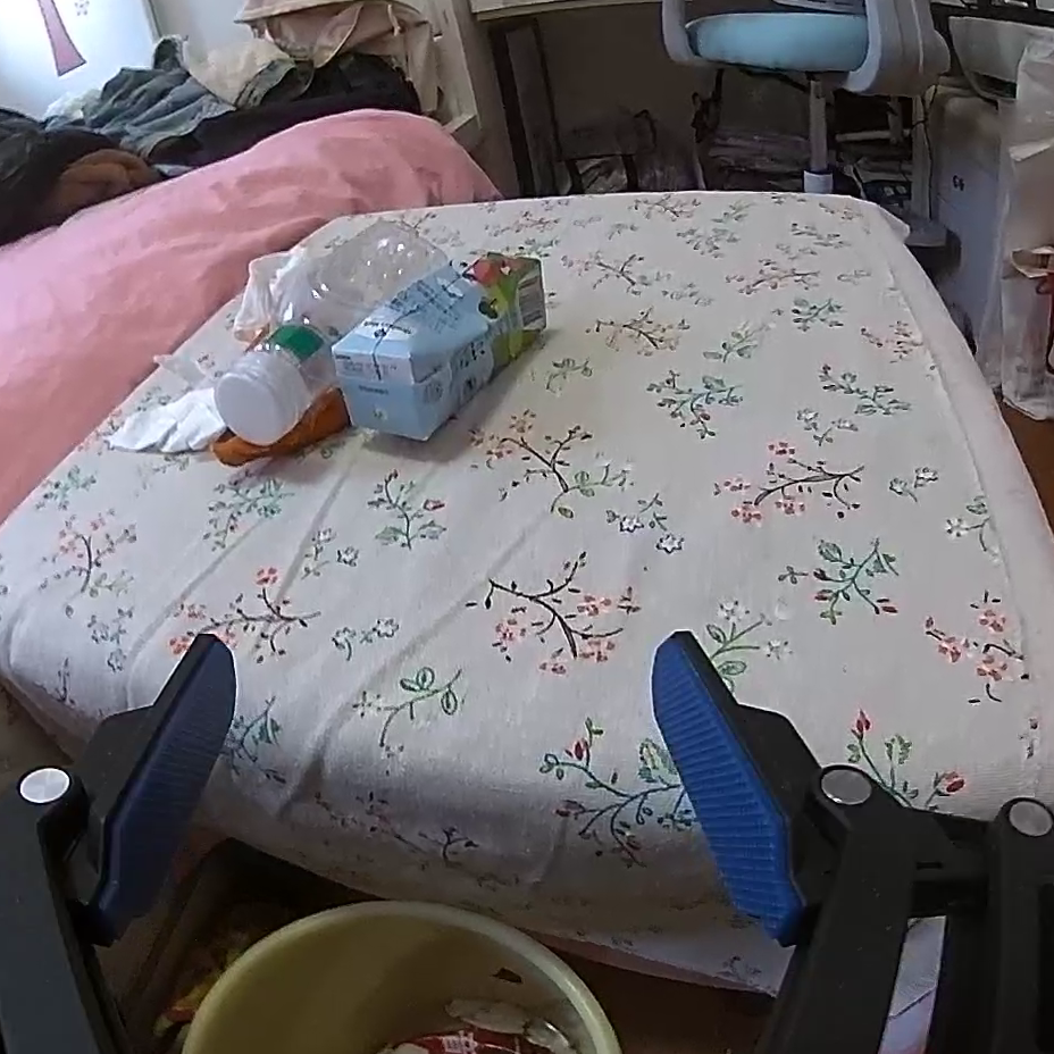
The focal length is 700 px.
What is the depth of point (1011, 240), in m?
0.705
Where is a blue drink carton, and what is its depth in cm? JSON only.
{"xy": [446, 332], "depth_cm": 30.9}
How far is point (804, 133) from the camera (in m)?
1.361
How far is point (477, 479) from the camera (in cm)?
29.3
